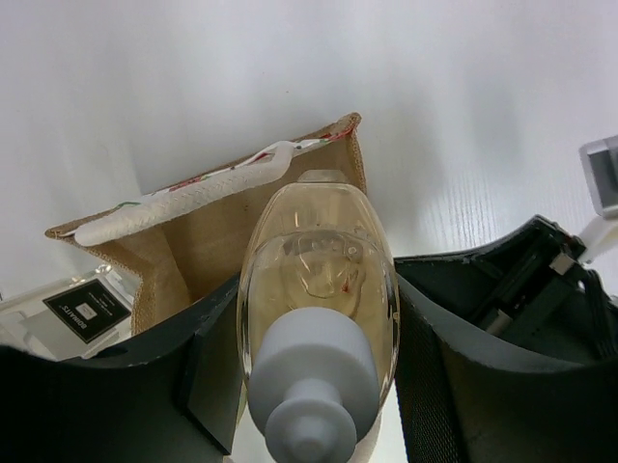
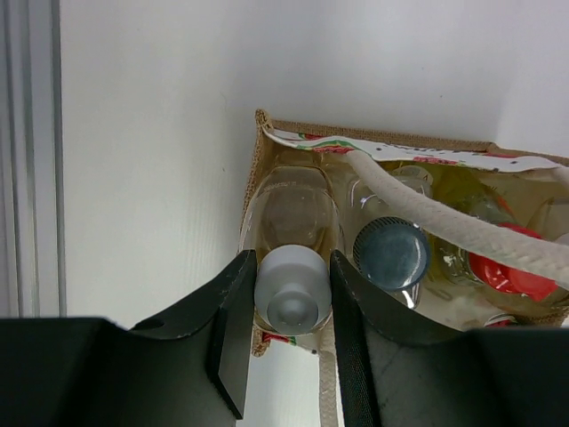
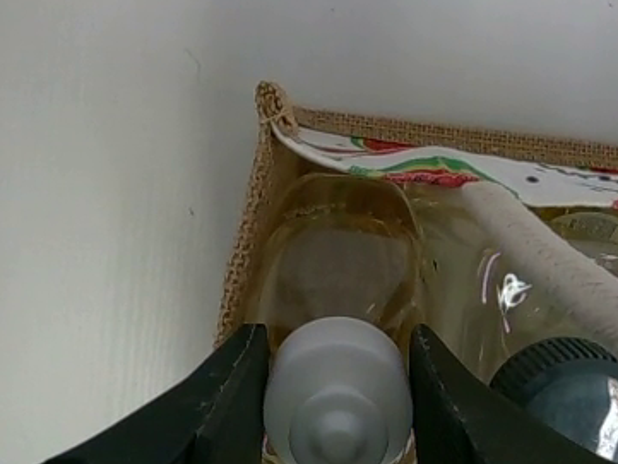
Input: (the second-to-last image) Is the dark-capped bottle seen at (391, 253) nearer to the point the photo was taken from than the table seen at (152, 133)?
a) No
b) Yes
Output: b
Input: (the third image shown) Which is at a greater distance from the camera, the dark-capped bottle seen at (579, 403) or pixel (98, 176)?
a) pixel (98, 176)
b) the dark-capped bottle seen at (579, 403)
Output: a
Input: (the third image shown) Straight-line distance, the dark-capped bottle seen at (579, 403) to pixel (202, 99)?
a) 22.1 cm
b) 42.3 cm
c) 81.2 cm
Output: a
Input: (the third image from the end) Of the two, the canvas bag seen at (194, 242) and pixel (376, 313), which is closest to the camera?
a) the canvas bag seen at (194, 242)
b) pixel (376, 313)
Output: b
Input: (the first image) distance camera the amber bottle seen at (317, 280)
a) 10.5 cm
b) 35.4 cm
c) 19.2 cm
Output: a
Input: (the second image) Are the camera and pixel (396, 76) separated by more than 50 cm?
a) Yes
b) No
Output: b
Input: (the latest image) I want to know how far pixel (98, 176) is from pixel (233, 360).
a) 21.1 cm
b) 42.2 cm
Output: a
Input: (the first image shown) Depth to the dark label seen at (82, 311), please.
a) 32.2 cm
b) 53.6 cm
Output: a
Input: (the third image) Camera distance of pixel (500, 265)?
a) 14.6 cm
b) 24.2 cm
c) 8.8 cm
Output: a
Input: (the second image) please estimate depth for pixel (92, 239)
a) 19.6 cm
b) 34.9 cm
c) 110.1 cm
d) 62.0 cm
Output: b
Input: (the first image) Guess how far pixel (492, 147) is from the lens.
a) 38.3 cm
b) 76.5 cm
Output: a
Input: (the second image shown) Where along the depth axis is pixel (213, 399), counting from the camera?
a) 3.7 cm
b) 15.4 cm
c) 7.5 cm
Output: c
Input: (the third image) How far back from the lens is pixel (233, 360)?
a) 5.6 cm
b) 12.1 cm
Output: b
